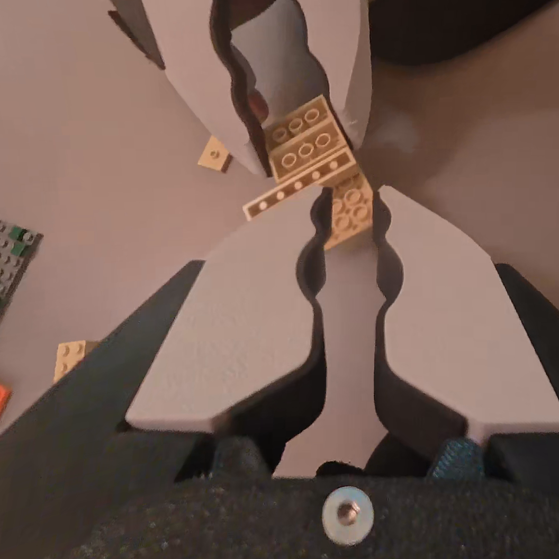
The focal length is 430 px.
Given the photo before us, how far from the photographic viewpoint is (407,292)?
0.084m

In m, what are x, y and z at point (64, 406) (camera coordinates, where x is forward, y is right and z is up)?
(0.074, -0.030, -0.018)

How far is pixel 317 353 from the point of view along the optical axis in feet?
0.247

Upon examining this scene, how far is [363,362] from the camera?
0.190 metres

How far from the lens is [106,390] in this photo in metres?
0.075

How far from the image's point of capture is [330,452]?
0.189 m

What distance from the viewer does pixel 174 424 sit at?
2.73 inches

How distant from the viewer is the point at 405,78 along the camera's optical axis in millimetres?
207

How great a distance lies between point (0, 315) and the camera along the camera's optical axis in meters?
0.282

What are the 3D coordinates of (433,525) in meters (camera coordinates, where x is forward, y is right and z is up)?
(0.050, 0.018, -0.027)

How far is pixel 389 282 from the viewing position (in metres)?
0.097
